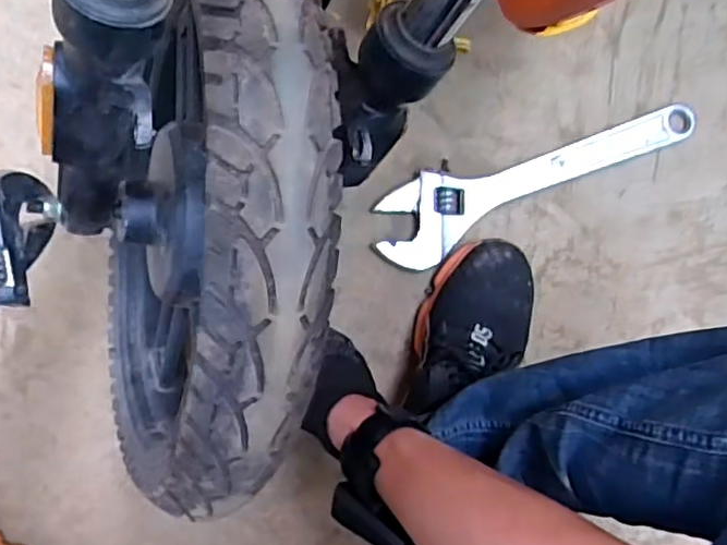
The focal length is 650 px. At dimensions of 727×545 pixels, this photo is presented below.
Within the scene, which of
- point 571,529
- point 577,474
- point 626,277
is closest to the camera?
point 571,529

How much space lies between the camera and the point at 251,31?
0.281 m

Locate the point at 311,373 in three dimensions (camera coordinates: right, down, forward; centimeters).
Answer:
(-2.5, 4.8, 30.8)

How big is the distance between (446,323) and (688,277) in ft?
0.971

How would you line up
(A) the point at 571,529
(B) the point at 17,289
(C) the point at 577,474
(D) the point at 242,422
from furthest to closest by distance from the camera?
(C) the point at 577,474
(B) the point at 17,289
(A) the point at 571,529
(D) the point at 242,422

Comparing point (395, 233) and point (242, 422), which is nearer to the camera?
point (242, 422)

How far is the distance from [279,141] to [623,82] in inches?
21.62

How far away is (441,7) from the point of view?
0.299m

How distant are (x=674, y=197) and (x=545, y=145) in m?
0.155

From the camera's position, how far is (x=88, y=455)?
61.8 centimetres

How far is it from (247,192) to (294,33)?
0.074 meters

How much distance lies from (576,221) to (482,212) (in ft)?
0.357

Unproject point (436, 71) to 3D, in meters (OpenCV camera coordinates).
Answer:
(0.036, -0.098, 0.318)

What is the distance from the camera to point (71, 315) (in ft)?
2.017

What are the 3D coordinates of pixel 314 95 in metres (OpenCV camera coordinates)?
(-0.021, -0.077, 0.286)

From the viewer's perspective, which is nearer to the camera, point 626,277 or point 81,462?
point 81,462

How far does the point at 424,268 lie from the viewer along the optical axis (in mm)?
639

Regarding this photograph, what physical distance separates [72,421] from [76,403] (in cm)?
1.7

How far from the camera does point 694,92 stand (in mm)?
700

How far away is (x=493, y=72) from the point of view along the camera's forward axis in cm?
68.0

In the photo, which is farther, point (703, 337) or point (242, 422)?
point (703, 337)

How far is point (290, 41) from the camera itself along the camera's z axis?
282mm

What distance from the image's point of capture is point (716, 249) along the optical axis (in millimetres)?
702
